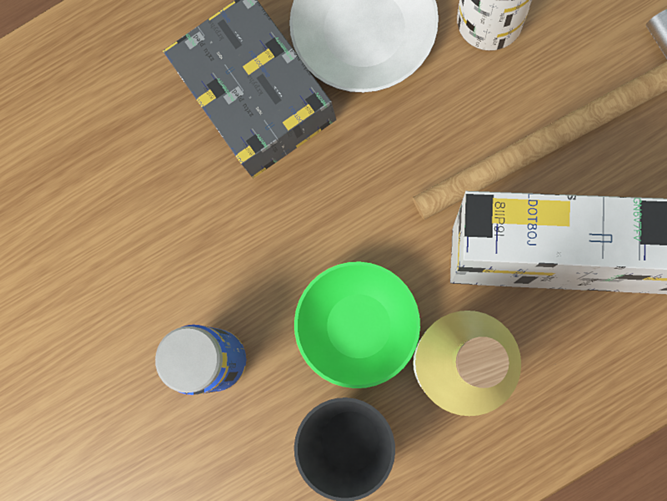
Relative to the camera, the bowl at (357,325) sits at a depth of 79 cm.
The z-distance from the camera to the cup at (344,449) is 78 cm.
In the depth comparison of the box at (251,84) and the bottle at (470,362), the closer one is the bottle.
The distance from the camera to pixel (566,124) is 78 cm.
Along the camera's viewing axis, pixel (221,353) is 70 cm out.
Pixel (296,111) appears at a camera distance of 77 cm.
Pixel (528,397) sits 77 cm from the camera.
